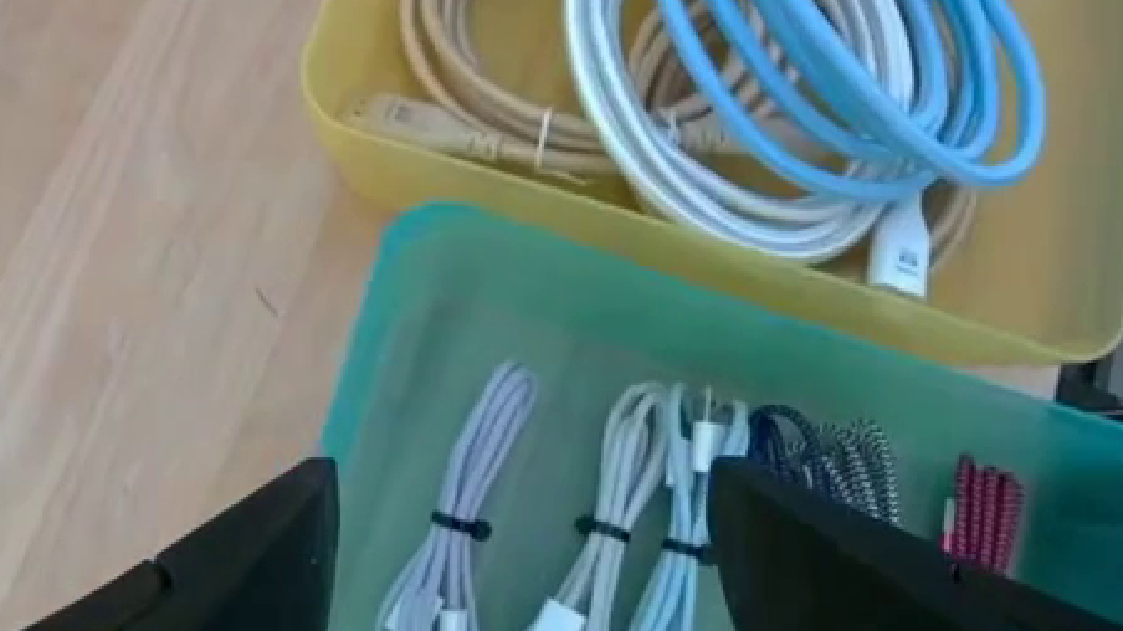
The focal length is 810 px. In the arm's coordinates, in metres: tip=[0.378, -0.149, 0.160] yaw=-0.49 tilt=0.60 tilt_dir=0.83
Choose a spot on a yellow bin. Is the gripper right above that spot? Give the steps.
Yellow bin: pixel (1027, 306)
Spot straight below the gripper: (396, 511)
Offset right in the image ≈ 0.216 m
Offset up in the image ≈ 0.069 m
Image right, in the arm's axes = (cos(yaw), sin(yaw)) = (cos(-0.49), sin(-0.49)) = (0.882, -0.471)
Image up, in the arm's axes = (-sin(yaw), cos(yaw)) = (0.471, 0.882)
Move = offset right · image right + offset up · image up = 0.216 · (0.882, -0.471) + 0.069 · (0.471, 0.882) = (0.223, -0.041) m
New position = tip + move = (0.378, -0.149) + (0.223, -0.041) = (0.601, -0.190) m
Length of the move = √(0.223² + (-0.041)²) = 0.227 m
Lined up (within 0.02 m)? 0.227 ≥ 0.02, so no
